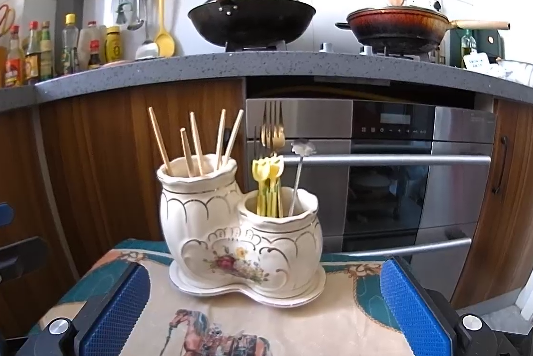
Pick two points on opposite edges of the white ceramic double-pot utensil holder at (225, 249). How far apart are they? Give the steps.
Real size: about 16.0 cm
Opposite edges: (164, 236), (320, 226)
Size in the image = sqrt((320 - 164)^2 + (236 - 226)^2) = 156 px
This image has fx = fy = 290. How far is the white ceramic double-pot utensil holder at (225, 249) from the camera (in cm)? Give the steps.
Depth = focal length * real size / size in the image = 290 * 16.0 / 156 = 29.7 cm
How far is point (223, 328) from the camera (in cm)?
27.5
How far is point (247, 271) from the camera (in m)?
0.28
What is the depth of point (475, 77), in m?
0.47
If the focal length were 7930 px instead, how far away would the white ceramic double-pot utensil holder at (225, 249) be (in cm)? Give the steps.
Depth = focal length * real size / size in the image = 7930 * 16.0 / 156 = 813.3 cm
